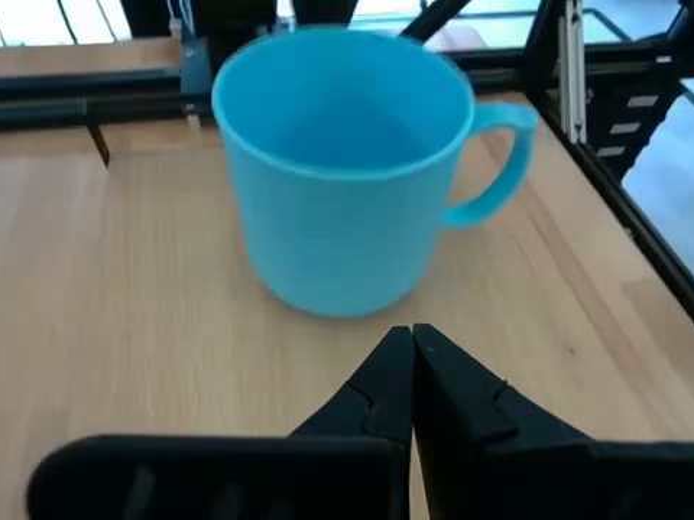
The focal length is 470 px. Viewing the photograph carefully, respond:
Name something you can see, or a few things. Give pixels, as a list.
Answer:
- blue mug (343, 174)

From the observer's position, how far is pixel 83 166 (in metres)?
0.48

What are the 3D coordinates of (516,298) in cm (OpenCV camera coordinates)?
(14.8, 3.3, 40.1)

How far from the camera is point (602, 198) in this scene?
1.607ft

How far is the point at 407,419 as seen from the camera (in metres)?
0.06

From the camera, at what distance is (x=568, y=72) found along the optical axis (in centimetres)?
52.7

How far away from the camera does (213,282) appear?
0.40 metres

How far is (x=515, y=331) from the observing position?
1.250 feet

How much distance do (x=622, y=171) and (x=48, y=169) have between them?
0.81 metres

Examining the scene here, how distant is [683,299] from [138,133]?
57.0cm

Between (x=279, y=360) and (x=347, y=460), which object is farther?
(x=279, y=360)

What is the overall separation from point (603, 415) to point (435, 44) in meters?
0.49

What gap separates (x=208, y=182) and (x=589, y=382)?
38.8cm

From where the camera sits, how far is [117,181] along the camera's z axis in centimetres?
47.2

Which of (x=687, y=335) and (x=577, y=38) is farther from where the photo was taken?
(x=577, y=38)

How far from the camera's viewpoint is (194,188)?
0.47 metres

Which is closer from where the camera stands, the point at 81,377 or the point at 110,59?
the point at 81,377

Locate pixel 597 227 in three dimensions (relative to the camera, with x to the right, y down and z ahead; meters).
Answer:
(0.253, -0.033, 0.459)
